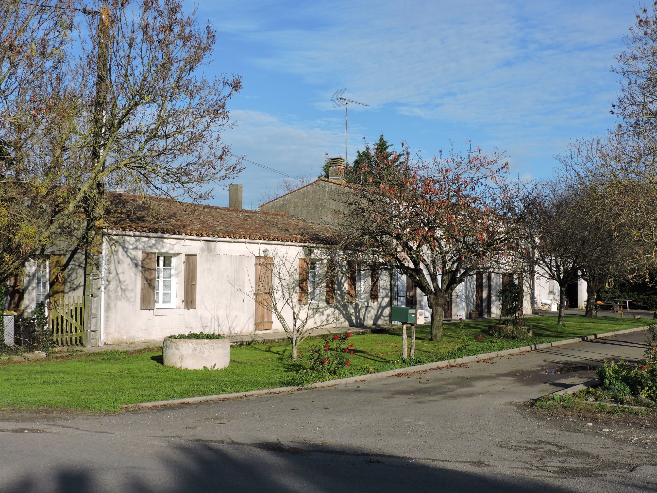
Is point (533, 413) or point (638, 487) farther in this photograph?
point (533, 413)

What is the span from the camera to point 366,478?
5262 mm

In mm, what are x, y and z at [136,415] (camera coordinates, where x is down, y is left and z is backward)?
(2421, 2747, -8070)

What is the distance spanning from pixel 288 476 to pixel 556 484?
97.5 inches

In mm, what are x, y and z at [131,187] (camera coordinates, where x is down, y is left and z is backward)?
(-1417, 4748, -13617)

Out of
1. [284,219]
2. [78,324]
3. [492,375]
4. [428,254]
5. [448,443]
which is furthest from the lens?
[284,219]

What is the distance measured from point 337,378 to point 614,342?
1194cm

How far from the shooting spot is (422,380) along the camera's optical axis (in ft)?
37.5

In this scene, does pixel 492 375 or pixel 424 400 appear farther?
pixel 492 375

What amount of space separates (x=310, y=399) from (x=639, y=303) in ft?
116

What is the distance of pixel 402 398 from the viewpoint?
9.55m

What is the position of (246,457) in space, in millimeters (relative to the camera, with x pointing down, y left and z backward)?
(2204, 853, -5891)

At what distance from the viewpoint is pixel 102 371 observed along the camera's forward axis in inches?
454

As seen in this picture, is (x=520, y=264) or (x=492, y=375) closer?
(x=492, y=375)

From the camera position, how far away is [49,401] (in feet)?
28.3

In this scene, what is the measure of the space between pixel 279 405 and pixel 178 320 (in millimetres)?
8612

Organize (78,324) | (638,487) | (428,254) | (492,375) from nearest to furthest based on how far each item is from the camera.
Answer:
1. (638,487)
2. (492,375)
3. (78,324)
4. (428,254)

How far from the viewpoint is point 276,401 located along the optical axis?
30.3ft

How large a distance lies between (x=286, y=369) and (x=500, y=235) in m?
7.38

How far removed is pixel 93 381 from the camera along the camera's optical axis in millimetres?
10383

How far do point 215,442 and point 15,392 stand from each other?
4.67 m

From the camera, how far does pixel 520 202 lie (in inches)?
698

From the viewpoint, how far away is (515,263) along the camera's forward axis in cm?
2422
